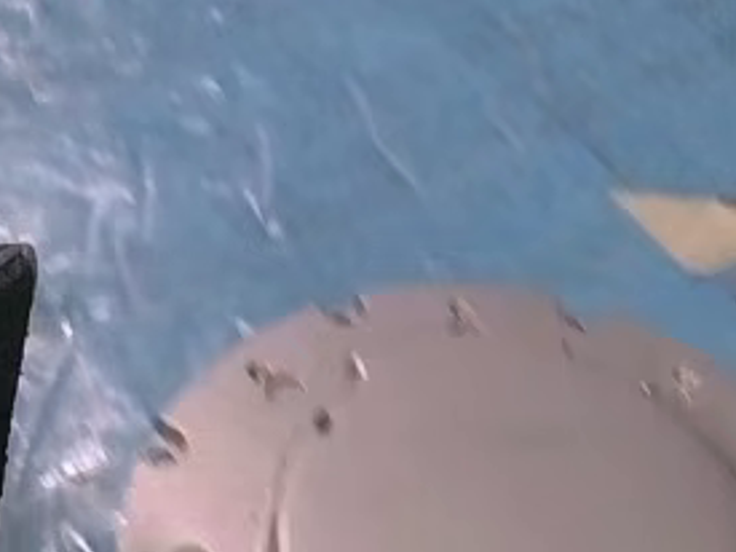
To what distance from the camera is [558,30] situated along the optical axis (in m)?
0.27

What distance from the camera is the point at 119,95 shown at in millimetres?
263

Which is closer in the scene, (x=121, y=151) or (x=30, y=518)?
(x=30, y=518)

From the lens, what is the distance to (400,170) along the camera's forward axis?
0.24 metres

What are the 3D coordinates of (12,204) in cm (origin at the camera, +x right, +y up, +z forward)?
(-8.2, 1.6, 23.7)

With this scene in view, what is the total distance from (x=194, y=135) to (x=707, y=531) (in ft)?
0.56

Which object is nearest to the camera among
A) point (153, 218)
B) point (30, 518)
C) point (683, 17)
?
point (30, 518)

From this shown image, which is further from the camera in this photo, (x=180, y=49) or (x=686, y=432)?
(x=180, y=49)

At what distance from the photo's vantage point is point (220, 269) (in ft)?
0.72

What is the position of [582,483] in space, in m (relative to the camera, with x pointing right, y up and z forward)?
(0.022, -0.021, 0.113)

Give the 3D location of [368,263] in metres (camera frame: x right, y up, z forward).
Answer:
(0.000, 0.003, 0.220)

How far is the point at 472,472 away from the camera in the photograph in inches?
4.46

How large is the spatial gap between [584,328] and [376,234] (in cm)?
9.5

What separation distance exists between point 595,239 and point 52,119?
0.441ft

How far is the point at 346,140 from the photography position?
246 mm

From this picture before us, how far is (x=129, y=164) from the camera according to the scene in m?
0.24

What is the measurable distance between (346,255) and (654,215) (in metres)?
0.06

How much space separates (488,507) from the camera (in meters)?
0.11

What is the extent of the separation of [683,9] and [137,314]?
159mm

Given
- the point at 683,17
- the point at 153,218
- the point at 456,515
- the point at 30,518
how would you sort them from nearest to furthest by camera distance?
the point at 456,515
the point at 30,518
the point at 153,218
the point at 683,17

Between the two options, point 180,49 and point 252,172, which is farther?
point 180,49

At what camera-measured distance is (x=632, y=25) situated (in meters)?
0.27

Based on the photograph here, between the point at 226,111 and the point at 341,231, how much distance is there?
52 mm
